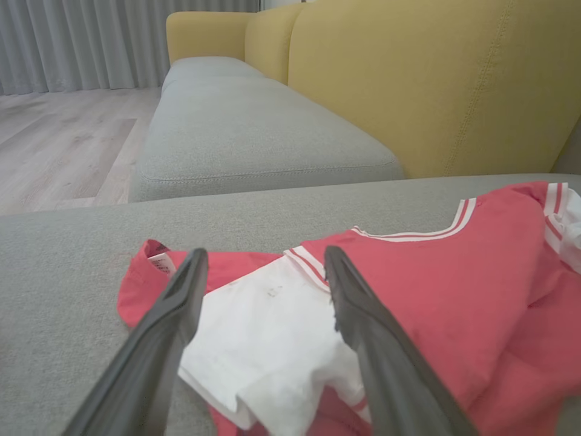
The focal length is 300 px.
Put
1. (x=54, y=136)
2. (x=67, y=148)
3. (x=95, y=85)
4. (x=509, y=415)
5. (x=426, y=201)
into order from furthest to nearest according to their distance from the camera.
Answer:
1. (x=95, y=85)
2. (x=54, y=136)
3. (x=67, y=148)
4. (x=426, y=201)
5. (x=509, y=415)

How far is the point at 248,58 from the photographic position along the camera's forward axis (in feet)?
7.62

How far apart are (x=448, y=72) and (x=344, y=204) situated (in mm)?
405

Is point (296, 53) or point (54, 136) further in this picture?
point (54, 136)

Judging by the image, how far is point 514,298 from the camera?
18.0 cm

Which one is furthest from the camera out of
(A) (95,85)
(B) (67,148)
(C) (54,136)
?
(A) (95,85)

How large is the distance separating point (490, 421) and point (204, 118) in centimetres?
72.9

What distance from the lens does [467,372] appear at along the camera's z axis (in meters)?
0.14

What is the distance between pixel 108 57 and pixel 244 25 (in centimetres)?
162.5

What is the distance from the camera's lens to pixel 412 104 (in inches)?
26.31

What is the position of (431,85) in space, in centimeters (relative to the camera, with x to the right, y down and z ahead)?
(27.9, -26.3, 61.6)

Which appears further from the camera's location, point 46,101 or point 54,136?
point 46,101

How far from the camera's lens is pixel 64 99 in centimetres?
261.1

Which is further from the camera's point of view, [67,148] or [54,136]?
[54,136]

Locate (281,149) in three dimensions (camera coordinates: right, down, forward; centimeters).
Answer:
(-1.9, -13.4, 58.7)

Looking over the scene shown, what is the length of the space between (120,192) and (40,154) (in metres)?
0.74

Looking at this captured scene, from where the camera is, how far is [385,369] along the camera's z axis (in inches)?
2.53

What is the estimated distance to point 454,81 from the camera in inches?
22.34

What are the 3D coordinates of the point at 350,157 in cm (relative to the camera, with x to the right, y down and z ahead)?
(11.7, -12.1, 60.6)

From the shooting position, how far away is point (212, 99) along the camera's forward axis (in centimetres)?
89.8

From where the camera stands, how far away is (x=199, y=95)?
0.95 metres

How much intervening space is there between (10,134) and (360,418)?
2.47 m

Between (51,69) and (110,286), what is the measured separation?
3.83 m
